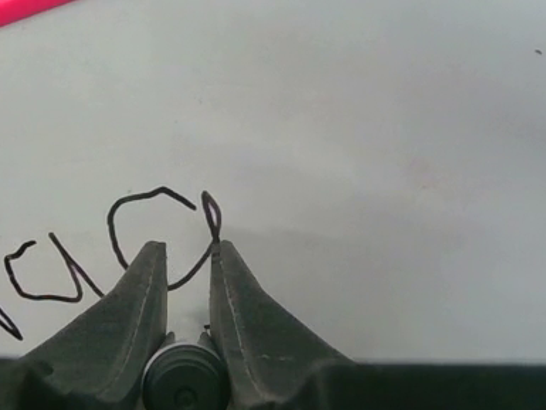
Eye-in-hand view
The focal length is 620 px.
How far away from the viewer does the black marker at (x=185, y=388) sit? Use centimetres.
9.6 cm
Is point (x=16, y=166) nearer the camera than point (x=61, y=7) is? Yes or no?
no
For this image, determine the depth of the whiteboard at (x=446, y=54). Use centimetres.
14.2 cm
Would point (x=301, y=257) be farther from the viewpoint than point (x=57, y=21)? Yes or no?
yes
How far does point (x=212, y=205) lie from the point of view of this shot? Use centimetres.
16.8 cm
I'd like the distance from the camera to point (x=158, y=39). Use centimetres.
14.0 cm
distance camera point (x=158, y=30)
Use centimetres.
13.9 cm
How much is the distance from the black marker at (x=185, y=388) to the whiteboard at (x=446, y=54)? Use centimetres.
9.4 cm
